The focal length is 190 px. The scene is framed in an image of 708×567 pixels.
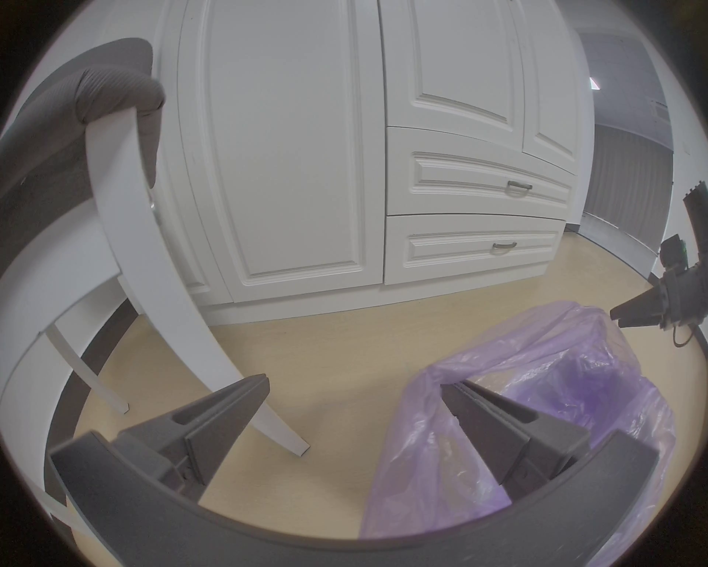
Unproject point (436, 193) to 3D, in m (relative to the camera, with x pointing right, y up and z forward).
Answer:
(0.187, 0.201, 0.383)

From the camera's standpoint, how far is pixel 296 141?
29.2 centimetres

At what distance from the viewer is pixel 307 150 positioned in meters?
0.304

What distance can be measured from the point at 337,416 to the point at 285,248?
35.6 cm

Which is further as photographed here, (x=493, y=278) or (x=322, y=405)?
(x=493, y=278)

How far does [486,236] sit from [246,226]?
617 mm

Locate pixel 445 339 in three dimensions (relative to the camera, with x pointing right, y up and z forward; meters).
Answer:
(0.229, -0.136, 0.436)

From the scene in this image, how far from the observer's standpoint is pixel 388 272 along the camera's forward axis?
48.1 centimetres

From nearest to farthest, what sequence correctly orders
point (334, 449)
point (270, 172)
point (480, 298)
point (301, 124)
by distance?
point (334, 449)
point (301, 124)
point (270, 172)
point (480, 298)

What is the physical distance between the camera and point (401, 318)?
50.9 centimetres

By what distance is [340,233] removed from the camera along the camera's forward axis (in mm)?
407

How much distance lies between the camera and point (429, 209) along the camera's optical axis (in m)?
0.402

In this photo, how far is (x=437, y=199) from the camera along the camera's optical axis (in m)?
0.390

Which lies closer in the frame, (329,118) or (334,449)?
(334,449)

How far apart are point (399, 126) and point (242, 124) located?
29.5 centimetres

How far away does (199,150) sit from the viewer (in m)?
0.256

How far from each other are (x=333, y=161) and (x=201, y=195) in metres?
0.277

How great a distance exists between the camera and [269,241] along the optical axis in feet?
1.277

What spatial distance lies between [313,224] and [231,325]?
39.1 cm

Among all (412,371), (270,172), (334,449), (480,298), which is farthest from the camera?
(480,298)

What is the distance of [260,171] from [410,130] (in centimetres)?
30.1

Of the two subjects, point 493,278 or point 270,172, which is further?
point 493,278

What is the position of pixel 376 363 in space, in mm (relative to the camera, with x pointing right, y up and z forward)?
(51, -173, 398)
